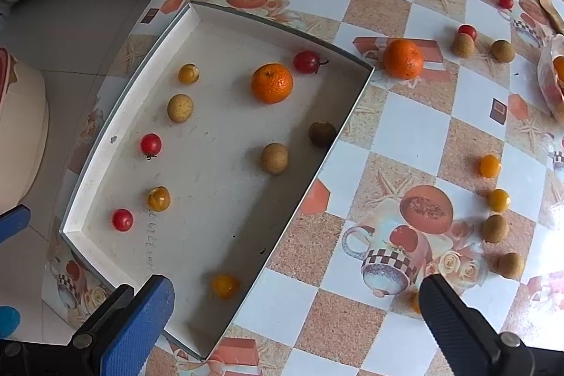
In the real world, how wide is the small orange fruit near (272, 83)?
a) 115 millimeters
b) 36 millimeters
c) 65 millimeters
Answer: b) 36 millimeters
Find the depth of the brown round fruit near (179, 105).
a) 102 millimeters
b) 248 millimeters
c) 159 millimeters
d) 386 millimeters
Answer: b) 248 millimeters
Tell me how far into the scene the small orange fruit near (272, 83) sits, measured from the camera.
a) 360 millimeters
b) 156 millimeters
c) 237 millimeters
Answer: c) 237 millimeters
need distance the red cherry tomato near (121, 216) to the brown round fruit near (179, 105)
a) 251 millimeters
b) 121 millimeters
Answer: b) 121 millimeters
